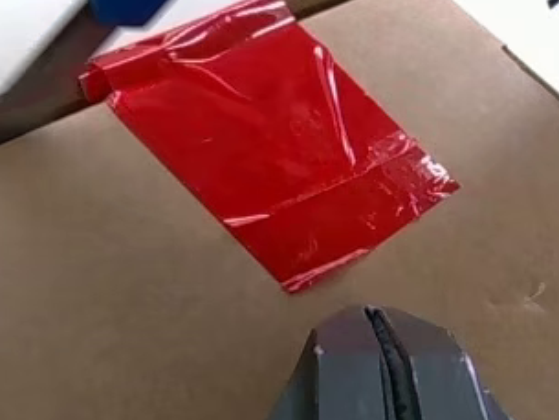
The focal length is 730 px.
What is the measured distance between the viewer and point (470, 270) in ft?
0.397

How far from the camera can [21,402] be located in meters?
0.089

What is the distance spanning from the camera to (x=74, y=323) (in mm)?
98

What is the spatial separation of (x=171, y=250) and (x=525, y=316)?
0.059 m

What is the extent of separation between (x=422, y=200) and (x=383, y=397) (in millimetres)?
60

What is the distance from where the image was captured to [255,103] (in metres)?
0.134

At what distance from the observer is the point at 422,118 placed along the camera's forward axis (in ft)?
0.466

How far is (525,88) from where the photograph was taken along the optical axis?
0.156 m

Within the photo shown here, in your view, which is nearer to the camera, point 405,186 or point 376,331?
point 376,331

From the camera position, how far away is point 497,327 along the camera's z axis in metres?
0.115

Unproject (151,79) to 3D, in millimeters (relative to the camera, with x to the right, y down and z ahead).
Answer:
(-22, -22, 131)

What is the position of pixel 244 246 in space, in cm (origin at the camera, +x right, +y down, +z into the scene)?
(-0.5, 0.6, 11.3)

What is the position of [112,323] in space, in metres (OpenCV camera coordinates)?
(-0.023, 0.016, 0.099)

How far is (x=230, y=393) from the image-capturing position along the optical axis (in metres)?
0.096

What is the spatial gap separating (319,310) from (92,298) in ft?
0.108

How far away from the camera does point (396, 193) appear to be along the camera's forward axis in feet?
0.418

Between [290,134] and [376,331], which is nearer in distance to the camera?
[376,331]

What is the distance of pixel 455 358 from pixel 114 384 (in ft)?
0.144

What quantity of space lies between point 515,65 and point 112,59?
8.7 cm
